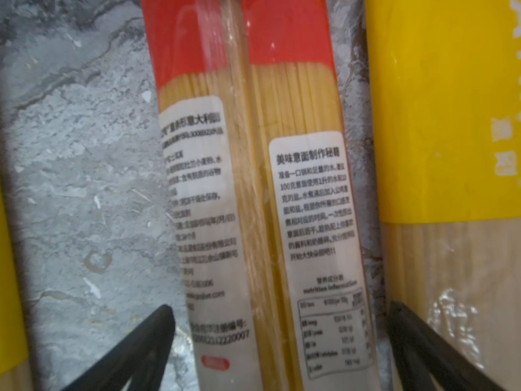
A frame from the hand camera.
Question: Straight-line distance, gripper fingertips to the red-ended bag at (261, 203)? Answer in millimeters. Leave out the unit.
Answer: 47

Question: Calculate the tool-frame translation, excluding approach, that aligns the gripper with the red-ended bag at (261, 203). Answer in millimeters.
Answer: left by 5, then up by 44

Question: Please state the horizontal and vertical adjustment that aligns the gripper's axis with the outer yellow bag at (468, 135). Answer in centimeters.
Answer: right by 8, then up by 7

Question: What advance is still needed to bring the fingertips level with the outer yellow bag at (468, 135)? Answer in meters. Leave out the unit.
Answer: 0.03

